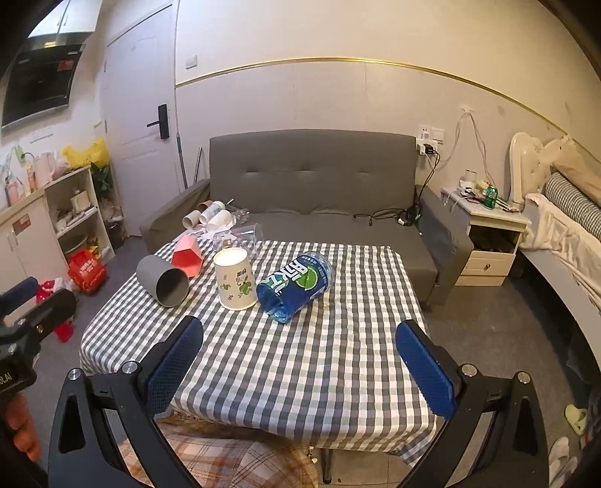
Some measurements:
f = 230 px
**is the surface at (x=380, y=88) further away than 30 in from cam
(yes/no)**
Yes

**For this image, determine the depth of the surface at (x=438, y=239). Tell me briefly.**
The depth at the surface at (x=438, y=239) is 32.5 in.

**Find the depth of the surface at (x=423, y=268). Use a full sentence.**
From where the picture was taken, the surface at (x=423, y=268) is about 31.1 in away.

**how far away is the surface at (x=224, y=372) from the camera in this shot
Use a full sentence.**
In camera coordinates, the surface at (x=224, y=372) has a depth of 10.0 in.

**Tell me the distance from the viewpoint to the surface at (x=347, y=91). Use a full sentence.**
The surface at (x=347, y=91) appears at a camera distance of 40.0 in.

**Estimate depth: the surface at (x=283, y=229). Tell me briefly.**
The surface at (x=283, y=229) sits 42.2 in from the camera.

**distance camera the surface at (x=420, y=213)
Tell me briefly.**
The depth at the surface at (x=420, y=213) is 41.1 in.

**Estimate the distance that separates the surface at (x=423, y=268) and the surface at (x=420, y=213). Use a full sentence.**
From the surface at (x=423, y=268) to the surface at (x=420, y=213) it is 15.2 in.

